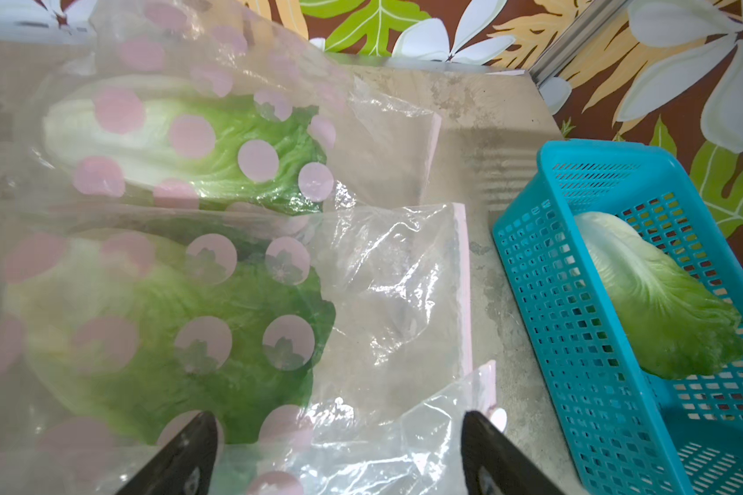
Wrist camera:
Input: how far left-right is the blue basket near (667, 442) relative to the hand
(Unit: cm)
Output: 23.2 right
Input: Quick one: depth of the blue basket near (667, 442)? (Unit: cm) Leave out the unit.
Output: 21.2
